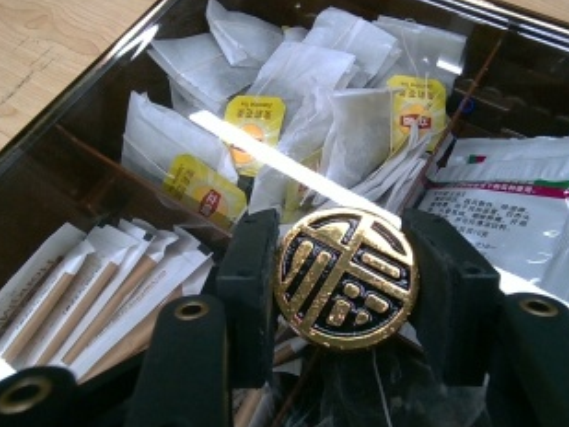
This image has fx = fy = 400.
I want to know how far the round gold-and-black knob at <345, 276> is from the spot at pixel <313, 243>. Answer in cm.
1.0 cm.
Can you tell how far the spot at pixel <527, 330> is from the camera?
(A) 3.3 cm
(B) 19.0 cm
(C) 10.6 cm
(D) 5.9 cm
D
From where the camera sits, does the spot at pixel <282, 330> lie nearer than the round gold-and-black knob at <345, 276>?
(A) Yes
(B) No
B
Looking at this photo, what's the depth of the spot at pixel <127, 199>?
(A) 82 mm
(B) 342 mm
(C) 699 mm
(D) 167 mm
D
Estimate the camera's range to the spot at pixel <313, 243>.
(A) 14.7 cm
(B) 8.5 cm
B
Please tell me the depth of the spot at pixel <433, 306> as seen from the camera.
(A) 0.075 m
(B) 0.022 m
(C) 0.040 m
A
